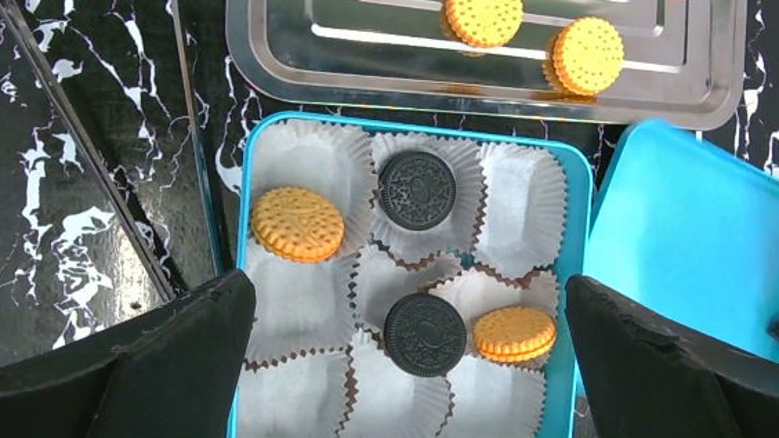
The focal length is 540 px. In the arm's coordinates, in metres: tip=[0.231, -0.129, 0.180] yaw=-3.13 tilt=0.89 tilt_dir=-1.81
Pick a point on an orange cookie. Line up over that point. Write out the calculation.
Orange cookie: pixel (299, 227)
Where the gripper would land: (336, 251)
Offset right in the picture ≈ -0.020 m
Offset up in the picture ≈ 0.012 m
Picture right, in the arm's axes = (cos(yaw), sin(yaw)) = (cos(-3.13), sin(-3.13)) = (-1.000, -0.012)
Picture up, in the arm's axes = (-sin(yaw), cos(yaw)) = (0.012, -1.000)
Move = offset right · picture right + offset up · picture up = -0.020 · (-1.000, -0.012) + 0.012 · (0.012, -1.000) = (0.020, -0.012) m
New position = tip + move = (0.231, -0.129) + (0.020, -0.012) = (0.251, -0.141) m
Length of the move = √(0.020² + (-0.012)²) = 0.023 m
Lined up to begin with (within 0.02 m)? 0.023 ≥ 0.02, so no
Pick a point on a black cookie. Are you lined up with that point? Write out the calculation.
Black cookie: pixel (424, 330)
Where the gripper would land: (336, 251)
Offset right in the picture ≈ 0.047 m
Offset up in the picture ≈ -0.045 m
Picture right, in the arm's axes = (cos(yaw), sin(yaw)) = (cos(-3.13), sin(-3.13)) = (-1.000, -0.012)
Picture up, in the arm's axes = (-sin(yaw), cos(yaw)) = (0.012, -1.000)
Move = offset right · picture right + offset up · picture up = 0.047 · (-1.000, -0.012) + (-0.045) · (0.012, -1.000) = (-0.048, 0.044) m
New position = tip + move = (0.231, -0.129) + (-0.048, 0.044) = (0.183, -0.085) m
Length of the move = √((-0.048)² + 0.044²) = 0.065 m
Lined up (within 0.02 m)? 0.065 ≥ 0.02, so no
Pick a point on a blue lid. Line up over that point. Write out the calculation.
Blue lid: pixel (698, 235)
Where the gripper would land: (336, 251)
Offset right in the picture ≈ 0.266 m
Offset up in the picture ≈ 0.005 m
Picture right, in the arm's axes = (cos(yaw), sin(yaw)) = (cos(-3.13), sin(-3.13)) = (-1.000, -0.012)
Picture up, in the arm's axes = (-sin(yaw), cos(yaw)) = (0.012, -1.000)
Move = offset right · picture right + offset up · picture up = 0.266 · (-1.000, -0.012) + 0.005 · (0.012, -1.000) = (-0.266, -0.008) m
New position = tip + move = (0.231, -0.129) + (-0.266, -0.008) = (-0.035, -0.137) m
Length of the move = √((-0.266)² + (-0.008)²) = 0.266 m
Lined up to begin with (within 0.02 m)? 0.266 ≥ 0.02, so no
